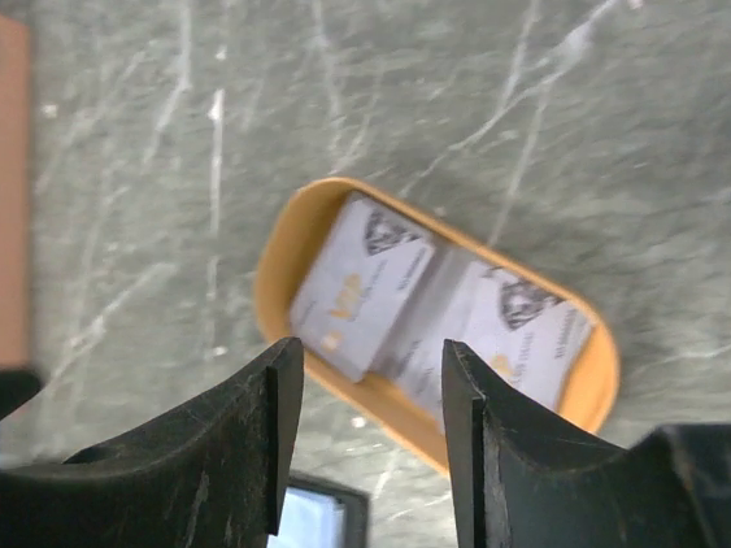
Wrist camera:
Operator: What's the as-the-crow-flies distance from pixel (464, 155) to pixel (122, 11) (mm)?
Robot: 302
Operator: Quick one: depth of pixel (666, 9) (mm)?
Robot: 260
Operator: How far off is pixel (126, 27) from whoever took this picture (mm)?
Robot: 433
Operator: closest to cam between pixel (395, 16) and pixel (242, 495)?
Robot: pixel (242, 495)
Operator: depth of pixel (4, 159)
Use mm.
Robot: 467
